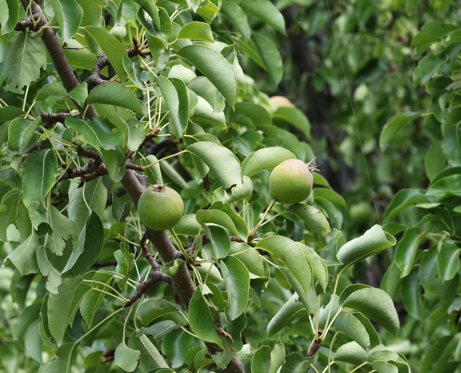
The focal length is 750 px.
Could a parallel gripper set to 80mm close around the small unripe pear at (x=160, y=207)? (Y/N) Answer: Y.
